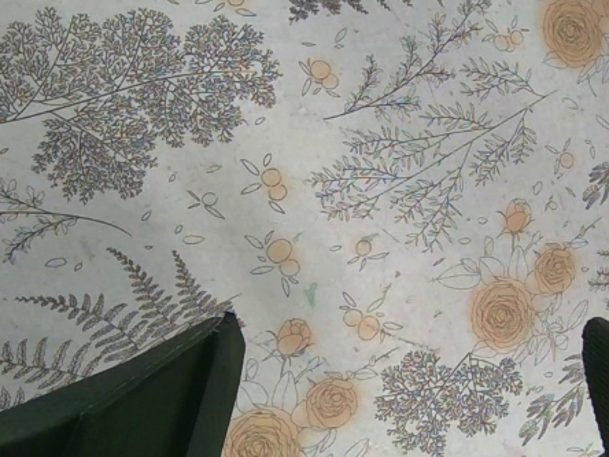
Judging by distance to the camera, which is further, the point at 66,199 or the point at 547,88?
the point at 547,88

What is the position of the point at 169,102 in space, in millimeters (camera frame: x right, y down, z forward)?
(-62, -60, 300)

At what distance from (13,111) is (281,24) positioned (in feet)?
0.422

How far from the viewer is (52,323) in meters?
0.291

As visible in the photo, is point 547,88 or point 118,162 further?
point 547,88

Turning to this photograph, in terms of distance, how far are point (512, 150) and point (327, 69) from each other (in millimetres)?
112

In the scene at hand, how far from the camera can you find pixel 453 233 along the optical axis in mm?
316

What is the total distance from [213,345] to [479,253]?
21.8 centimetres

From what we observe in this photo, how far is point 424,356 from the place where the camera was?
0.311 meters

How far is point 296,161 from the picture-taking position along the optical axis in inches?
12.07

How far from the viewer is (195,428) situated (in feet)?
0.404

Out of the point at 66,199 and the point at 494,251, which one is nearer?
the point at 66,199

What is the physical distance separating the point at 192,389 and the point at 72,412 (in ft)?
0.113

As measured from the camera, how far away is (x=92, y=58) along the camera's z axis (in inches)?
11.68

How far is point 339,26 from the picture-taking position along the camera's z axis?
312 mm

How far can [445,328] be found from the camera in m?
0.313

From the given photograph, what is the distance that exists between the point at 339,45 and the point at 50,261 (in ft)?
0.567

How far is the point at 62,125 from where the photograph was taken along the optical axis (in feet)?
0.965

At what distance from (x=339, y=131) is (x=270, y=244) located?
0.068 metres

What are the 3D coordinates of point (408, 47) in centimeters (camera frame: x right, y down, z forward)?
(5.6, -9.7, 31.6)

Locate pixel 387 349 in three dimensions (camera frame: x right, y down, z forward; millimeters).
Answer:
(44, 64, 309)
